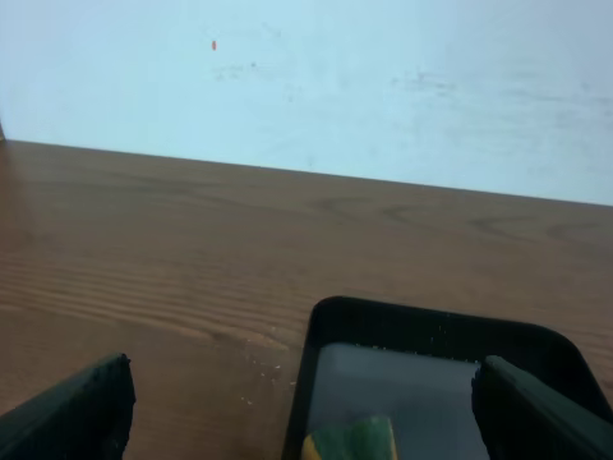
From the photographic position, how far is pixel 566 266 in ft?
1.46

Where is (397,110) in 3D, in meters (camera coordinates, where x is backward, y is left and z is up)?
(-0.557, -0.122, 0.160)

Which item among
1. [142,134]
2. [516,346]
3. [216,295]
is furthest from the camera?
[142,134]

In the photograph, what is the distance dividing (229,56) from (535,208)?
459 mm

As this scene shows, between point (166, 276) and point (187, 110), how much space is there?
0.981 feet

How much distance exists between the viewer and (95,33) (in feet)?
1.81

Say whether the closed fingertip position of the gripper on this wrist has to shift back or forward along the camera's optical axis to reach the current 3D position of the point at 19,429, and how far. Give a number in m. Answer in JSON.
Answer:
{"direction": "back", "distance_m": 0.035}

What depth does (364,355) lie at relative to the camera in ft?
1.03

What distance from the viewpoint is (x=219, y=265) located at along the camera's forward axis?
40.5cm

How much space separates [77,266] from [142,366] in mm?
149

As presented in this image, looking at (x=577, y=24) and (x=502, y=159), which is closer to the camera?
(x=577, y=24)

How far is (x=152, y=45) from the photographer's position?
21.75 inches

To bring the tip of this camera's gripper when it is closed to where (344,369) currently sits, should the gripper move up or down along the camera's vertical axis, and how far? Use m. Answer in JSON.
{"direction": "down", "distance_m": 0.068}

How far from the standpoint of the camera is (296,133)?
1.932 ft

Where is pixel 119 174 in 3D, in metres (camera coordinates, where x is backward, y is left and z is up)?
(-0.568, 0.258, 0.077)

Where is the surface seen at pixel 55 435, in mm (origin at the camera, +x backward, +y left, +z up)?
(-67, 41, -34)

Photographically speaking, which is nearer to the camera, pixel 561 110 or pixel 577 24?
pixel 577 24

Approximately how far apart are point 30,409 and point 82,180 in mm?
547

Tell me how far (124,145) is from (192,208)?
218 mm

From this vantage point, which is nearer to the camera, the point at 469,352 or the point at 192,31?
the point at 469,352

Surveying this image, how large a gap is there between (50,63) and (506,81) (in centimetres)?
62.0

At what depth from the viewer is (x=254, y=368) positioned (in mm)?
300

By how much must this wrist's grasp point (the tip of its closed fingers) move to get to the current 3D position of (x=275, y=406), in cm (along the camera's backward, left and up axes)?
(-17.9, 1.9, -8.3)

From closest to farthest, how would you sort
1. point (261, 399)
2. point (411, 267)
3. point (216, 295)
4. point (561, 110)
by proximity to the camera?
point (261, 399), point (216, 295), point (411, 267), point (561, 110)

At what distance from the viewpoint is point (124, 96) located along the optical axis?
0.59 m

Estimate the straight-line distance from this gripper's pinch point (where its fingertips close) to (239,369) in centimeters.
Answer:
21.9

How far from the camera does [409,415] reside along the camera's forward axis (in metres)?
0.27
